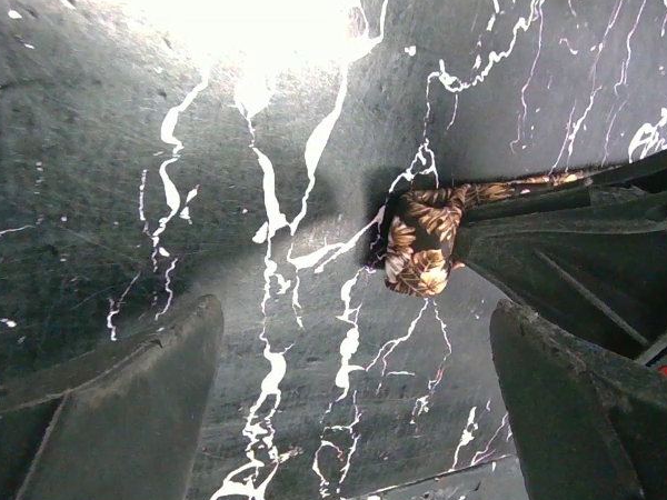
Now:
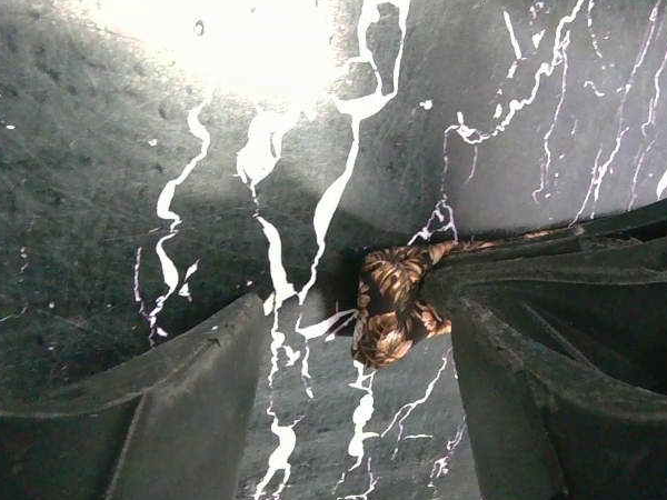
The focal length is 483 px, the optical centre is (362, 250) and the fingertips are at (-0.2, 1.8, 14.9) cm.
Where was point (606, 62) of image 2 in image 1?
[580, 21]
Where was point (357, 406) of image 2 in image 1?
[344, 338]
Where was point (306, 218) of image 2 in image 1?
[298, 152]
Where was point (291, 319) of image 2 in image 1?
[283, 248]
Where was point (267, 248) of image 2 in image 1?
[261, 178]
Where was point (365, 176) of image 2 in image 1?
[352, 115]
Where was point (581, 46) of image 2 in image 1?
[557, 3]
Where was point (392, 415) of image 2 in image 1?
[377, 349]
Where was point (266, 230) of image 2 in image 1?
[261, 161]
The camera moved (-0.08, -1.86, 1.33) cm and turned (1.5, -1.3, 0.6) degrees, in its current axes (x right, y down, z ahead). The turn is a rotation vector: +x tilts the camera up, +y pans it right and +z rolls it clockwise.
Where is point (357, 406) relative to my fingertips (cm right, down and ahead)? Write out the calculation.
Same point in image 1: (344, 338)
Lens distortion: small
With the camera's turn undone = (344, 338) rotated by (-1.5, 1.3, -0.6) degrees = (356, 351)
Disparity in y = 351 - 406 = -55 px
Pixels from centre = 351 - 250 = 101 px
Depth = (focal length · move down - pixels from centre · move ahead) / disparity = (483 · (-1.86) - 101 · 1.33) / (-55) = (-898.38 - 134.33) / (-55) = -1032.71 / (-55) = 18.8 cm
Right of the camera = (x - centre x) · depth / focal length = (357 - 362) · 18.8 / 483 = -0.2 cm
Down from the camera = (y - centre y) · depth / focal length = (406 - 250) · 18.8 / 483 = 6.1 cm
Offset = (right, down, depth) - fingertips = (-0.2, 6.1, 18.8) - (-0.2, 1.8, 14.9) = (0.0, 4.3, 3.9) cm
Is that point where the fingertips would close? no
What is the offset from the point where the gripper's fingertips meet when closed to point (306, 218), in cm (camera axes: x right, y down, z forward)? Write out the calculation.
Same point in image 1: (298, 152)
Lens distortion: small
With the camera's turn undone = (298, 152) rotated by (-1.5, 1.3, -0.6) degrees = (308, 166)
Disparity in y = 166 - 218 = -52 px
Pixels from centre = 166 - 250 = -84 px
Depth = (focal length · move down - pixels from centre · move ahead) / disparity = (483 · (-1.86) - (-84) · 1.33) / (-52) = (-898.38 - (-111.72)) / (-52) = -786.66 / (-52) = 15.1 cm
Right of the camera = (x - centre x) · depth / focal length = (306 - 362) · 15.1 / 483 = -1.8 cm
Down from the camera = (y - centre y) · depth / focal length = (218 - 250) · 15.1 / 483 = -1.0 cm
Offset = (right, down, depth) - fingertips = (-1.8, -1.0, 15.1) - (-0.2, 1.8, 14.9) = (-1.6, -2.8, 0.2) cm
Is that point where the fingertips would close? no
